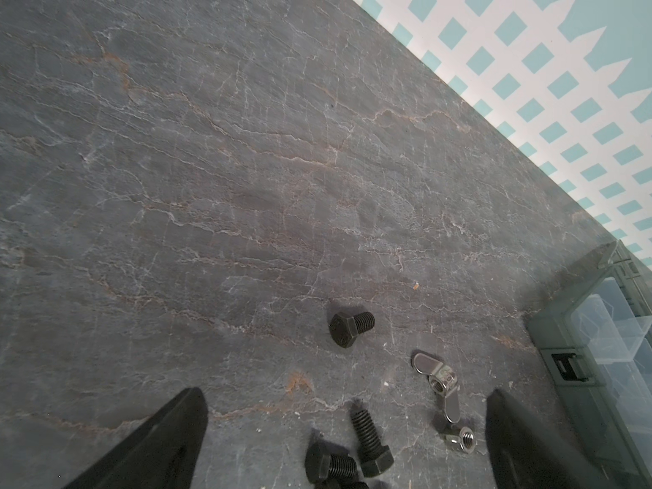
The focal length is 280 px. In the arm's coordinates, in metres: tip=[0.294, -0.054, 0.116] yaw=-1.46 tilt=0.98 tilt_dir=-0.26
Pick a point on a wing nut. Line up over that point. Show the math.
Wing nut: at (436, 382)
Going straight down, the gripper lands at: (258, 395)
Offset right in the picture ≈ 0.148 m
Offset up in the picture ≈ 0.006 m
Picture right, in the arm's axes = (cos(yaw), sin(yaw)) = (cos(-1.46), sin(-1.46)) = (0.111, -0.994)
Picture up, in the arm's axes = (-sin(yaw), cos(yaw)) = (0.994, 0.111)
Move = offset right × picture right + offset up × picture up = 0.148 × (0.111, -0.994) + 0.006 × (0.994, 0.111) = (0.022, -0.146) m
Goal = tip + move = (0.294, -0.054) + (0.022, -0.146) = (0.316, -0.200) m
Distance to move = √(0.022² + (-0.146)²) = 0.148 m
Lined up to begin with (within 0.02 m)? 0.148 ≥ 0.02, so no
